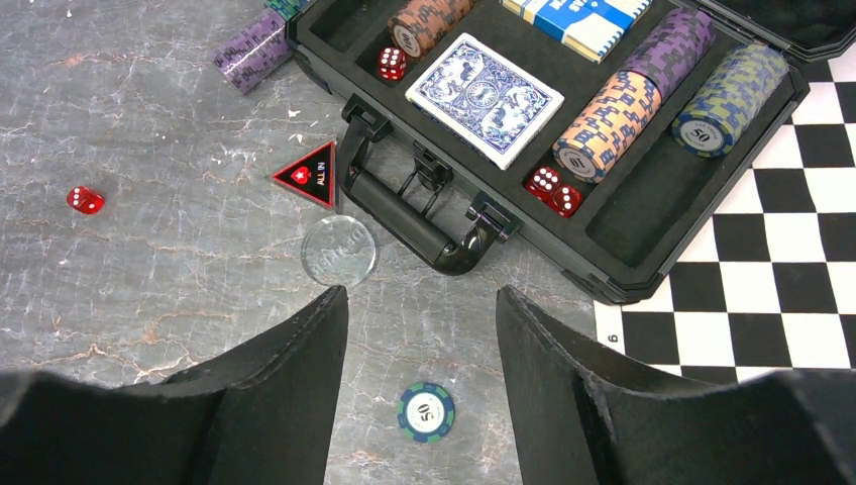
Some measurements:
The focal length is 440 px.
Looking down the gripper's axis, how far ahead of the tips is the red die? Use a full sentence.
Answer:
For the fingertips to be even with the red die, the arm must advance 172 mm.
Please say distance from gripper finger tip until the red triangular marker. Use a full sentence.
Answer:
The gap from the gripper tips to the red triangular marker is around 238 mm.
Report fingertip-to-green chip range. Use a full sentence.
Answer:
The gap from the gripper tips to the green chip is around 187 mm.
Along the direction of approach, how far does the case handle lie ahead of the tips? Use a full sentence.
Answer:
The axial distance from the jaws to the case handle is 144 mm.
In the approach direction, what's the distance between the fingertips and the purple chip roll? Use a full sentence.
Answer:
In the gripper's forward direction, the gap from the tips to the purple chip roll measures 268 mm.
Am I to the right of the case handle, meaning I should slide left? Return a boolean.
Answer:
True
